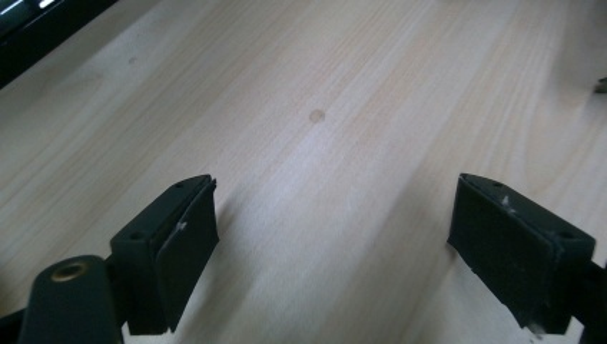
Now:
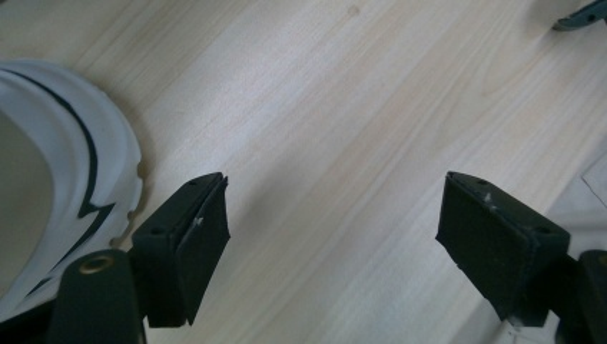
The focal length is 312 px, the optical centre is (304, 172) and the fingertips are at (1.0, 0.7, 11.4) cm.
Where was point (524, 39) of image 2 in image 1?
[563, 110]
